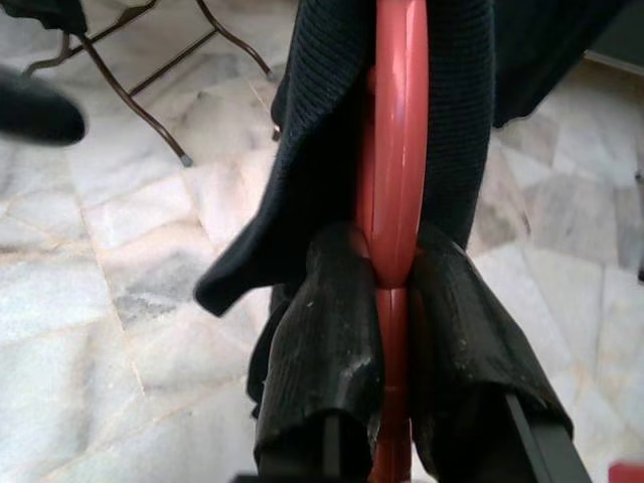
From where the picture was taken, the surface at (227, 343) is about 0.869 meters away.
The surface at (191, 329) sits 0.879 meters from the camera.
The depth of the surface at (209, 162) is 1.179 meters.
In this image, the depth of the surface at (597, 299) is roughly 1.049 meters.
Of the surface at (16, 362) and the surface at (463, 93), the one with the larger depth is the surface at (16, 362).
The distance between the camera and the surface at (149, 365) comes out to 0.825 meters.
